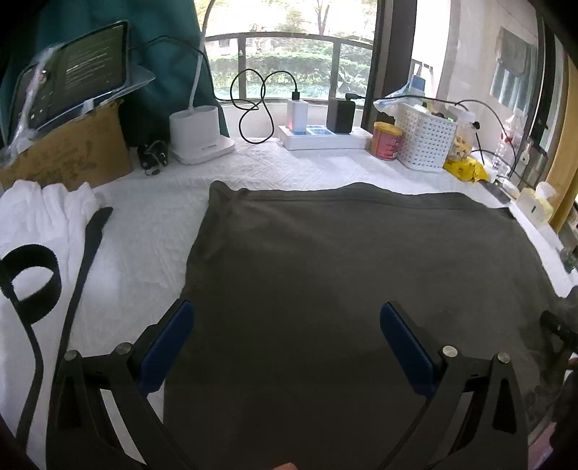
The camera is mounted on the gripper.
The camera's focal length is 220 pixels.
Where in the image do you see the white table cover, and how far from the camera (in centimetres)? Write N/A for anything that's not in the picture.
<144, 231>, 21.0 cm
